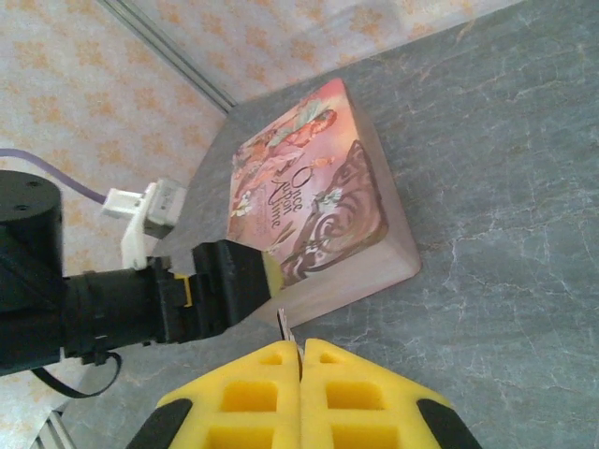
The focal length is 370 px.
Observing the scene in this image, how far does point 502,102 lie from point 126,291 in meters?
0.385

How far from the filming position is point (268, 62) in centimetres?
73.4

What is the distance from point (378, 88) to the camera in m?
0.522

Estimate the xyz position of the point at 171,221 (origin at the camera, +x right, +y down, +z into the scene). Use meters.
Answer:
(-0.106, 0.000, 0.295)

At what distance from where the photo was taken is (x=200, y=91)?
856 millimetres

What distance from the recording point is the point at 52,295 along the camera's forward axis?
0.217 metres

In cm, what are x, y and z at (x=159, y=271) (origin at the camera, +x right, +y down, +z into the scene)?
(-9.9, 3.5, 25.1)

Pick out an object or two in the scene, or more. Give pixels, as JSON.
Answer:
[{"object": "key", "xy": [284, 325]}]

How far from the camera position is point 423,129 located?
1.387 feet

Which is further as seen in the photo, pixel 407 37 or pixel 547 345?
pixel 407 37

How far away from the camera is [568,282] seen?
255 millimetres

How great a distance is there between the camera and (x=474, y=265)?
304 mm

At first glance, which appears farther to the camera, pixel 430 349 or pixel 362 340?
pixel 362 340

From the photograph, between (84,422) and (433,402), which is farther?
(84,422)

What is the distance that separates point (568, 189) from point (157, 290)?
12.51 inches

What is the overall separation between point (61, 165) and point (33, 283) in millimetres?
568

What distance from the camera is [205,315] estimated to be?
0.823ft

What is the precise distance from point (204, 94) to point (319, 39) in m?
0.345
